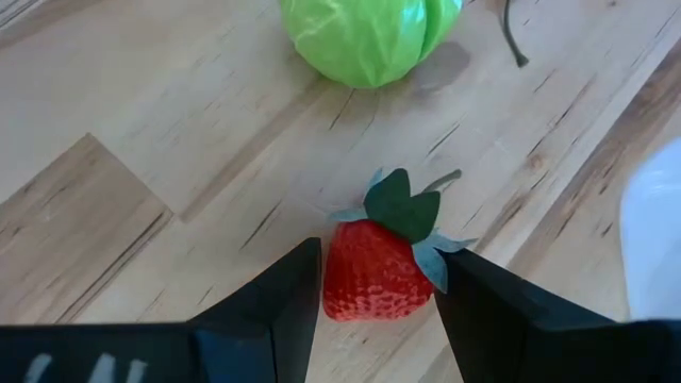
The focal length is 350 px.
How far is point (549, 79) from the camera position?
5.48 inches

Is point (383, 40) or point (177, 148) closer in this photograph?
point (383, 40)

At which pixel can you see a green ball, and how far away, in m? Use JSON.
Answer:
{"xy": [368, 38], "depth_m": 0.091}

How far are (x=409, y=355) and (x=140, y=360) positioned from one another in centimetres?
9.8

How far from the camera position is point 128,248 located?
10.9 cm

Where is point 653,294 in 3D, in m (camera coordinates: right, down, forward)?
(0.116, 0.038, 0.128)

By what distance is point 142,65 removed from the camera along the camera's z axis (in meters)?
0.121

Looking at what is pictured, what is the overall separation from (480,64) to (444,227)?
6.7 cm

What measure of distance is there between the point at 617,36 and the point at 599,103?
0.033m

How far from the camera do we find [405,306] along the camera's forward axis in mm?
98

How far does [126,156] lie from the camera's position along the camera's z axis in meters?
0.114

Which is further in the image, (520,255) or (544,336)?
(520,255)

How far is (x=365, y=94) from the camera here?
0.416ft

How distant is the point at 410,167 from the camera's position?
0.408 feet

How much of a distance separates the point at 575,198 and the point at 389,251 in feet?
0.284

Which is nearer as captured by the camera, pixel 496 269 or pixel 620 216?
pixel 496 269

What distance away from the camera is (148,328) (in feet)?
0.115

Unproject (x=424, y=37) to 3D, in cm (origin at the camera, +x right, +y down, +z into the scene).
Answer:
(2.3, -4.5, 9.9)
